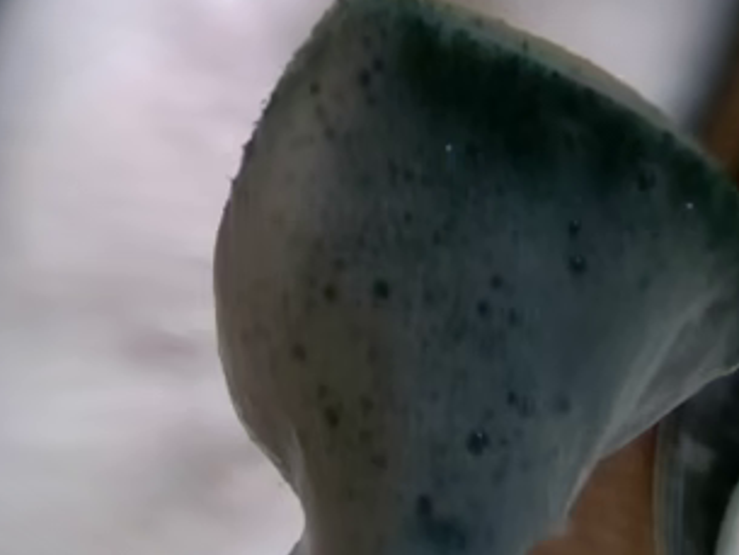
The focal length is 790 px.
Input: Is the separation between the spot at pixel column 59, row 393 and the camera under 10 centimeters? Write 1 for yes and 0 for no.
Output: 0
Input: Looking at this photo, what's the depth of the white rectangular tray at pixel column 98, row 258?
Output: Approx. 21.5 centimeters.
Input: The white rectangular tray at pixel column 98, row 258 is how far from the spot at pixel column 59, row 393?
Output: Approx. 4.0 centimeters.
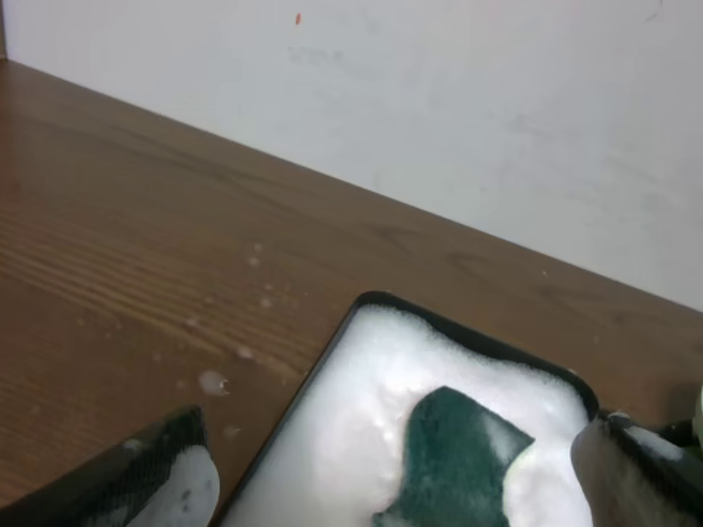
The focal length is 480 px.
Input: Is the separation between the spot at pixel column 27, row 25 and the camera under 30 centimeters? Write 1 for yes and 0 for no.
Output: 0
Input: Looking at this photo, what's the depth of the sponge at pixel column 457, row 450?
Output: Approx. 26.9 centimeters.
Input: The spot at pixel column 570, row 311 is how far from the sponge at pixel column 457, row 450?
Output: Approx. 30.5 centimeters.
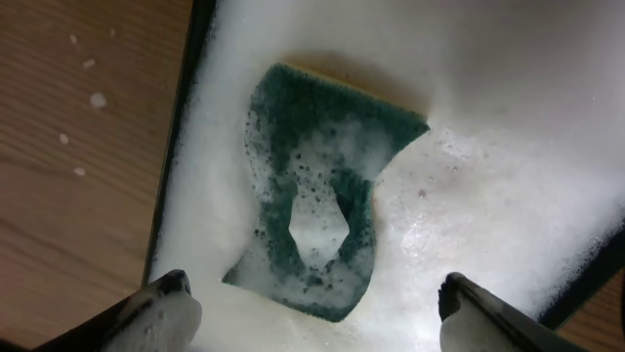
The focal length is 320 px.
Input: Is the separation between the green sponge at pixel column 283, row 147 and the camera under 6 centimeters? Write 1 for yes and 0 for no.
Output: 0
Input: Looking at this photo, what's the depth of the spot at pixel column 107, row 19?
Output: Approx. 16.0 centimeters.
Input: The spot at pixel column 84, row 167 is how far from the green sponge at pixel column 283, row 147?
Output: Approx. 14.5 centimeters.
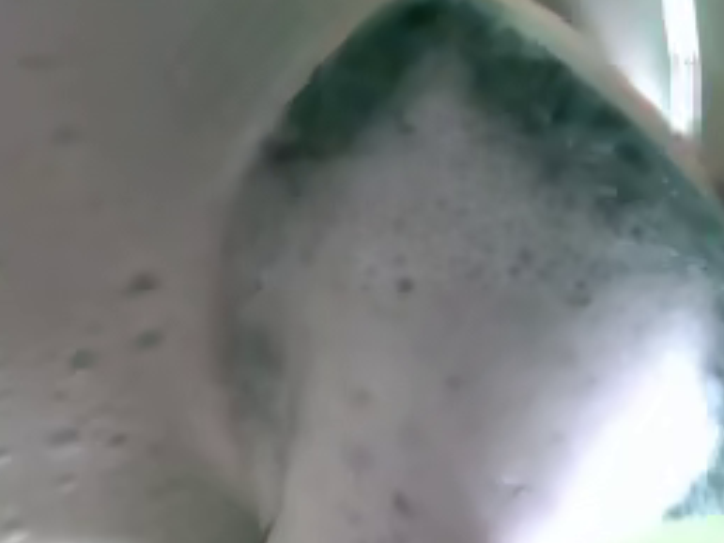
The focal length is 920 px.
Input: Is the separation between the foamy green-backed sponge at pixel column 488, row 313 and the camera under 12 centimeters? Write 1 for yes and 0 for no.
Output: 1
Input: Looking at this photo, what's the depth of the spot at pixel column 339, row 347?
Output: Approx. 8.2 centimeters.
Input: The foamy green-backed sponge at pixel column 488, row 313 is how far from the spot at pixel column 449, row 99?
Output: Approx. 2.1 centimeters.
